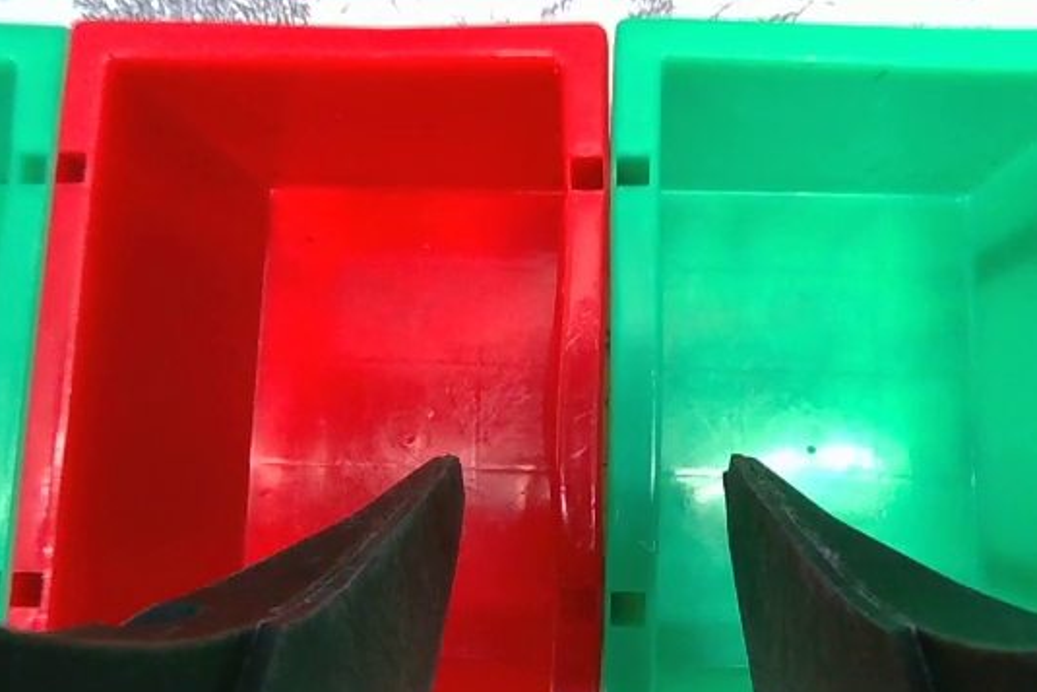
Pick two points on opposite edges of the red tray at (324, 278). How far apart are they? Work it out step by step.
Real size ≈ 11.8 cm
Edge pixels: (31, 402), (599, 411)
Size in the image = √((599 − 31)² + (411 − 402)²) = 568 px
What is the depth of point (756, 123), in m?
0.191
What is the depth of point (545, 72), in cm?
16.8
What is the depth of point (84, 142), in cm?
16.2
